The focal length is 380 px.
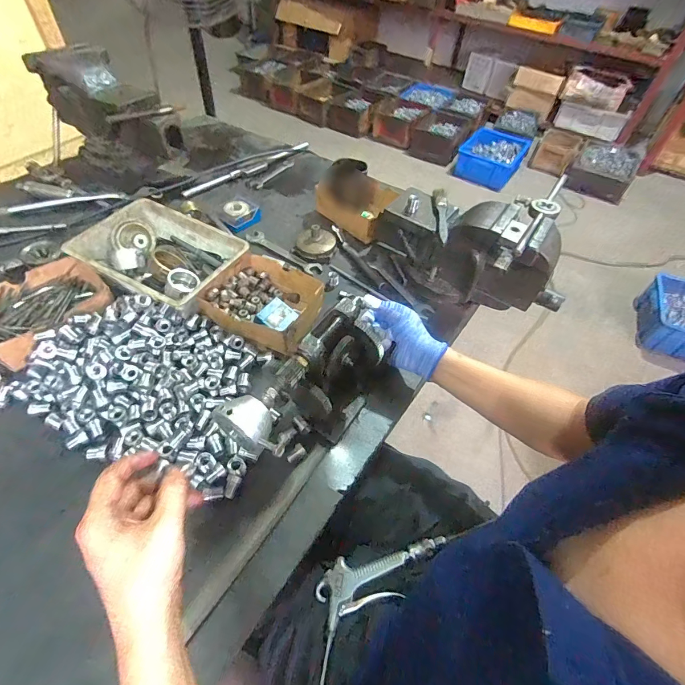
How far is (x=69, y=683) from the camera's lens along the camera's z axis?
0.338m

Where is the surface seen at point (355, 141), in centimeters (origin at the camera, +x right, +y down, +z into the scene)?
(9.2, -137.4, 257.1)

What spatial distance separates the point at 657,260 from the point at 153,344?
2318 mm

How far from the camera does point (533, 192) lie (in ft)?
7.972

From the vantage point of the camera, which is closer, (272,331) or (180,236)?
(272,331)

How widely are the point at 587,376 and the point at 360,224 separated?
3.641ft

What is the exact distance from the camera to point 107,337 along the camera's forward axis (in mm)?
527

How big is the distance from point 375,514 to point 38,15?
2.285 meters

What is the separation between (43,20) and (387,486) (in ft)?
7.460

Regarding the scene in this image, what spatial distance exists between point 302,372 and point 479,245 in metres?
0.395

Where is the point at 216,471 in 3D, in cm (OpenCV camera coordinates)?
(-15.0, 15.3, 44.5)

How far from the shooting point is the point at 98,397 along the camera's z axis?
0.483m

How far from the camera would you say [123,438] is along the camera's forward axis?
1.505 feet

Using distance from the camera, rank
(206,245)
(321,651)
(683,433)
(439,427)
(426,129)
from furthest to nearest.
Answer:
(426,129)
(439,427)
(206,245)
(321,651)
(683,433)

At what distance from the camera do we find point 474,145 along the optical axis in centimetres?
226.4

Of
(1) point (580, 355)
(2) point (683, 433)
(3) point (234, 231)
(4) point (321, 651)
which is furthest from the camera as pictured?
(1) point (580, 355)

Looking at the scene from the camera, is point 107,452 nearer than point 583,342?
Yes

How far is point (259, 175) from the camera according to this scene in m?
0.906

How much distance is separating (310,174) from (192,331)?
0.564 meters

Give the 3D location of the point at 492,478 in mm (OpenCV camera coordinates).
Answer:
(426, 386, 1067)

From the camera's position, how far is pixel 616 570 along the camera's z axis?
0.609 feet

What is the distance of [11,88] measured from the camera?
1580 millimetres

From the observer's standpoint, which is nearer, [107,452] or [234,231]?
[107,452]
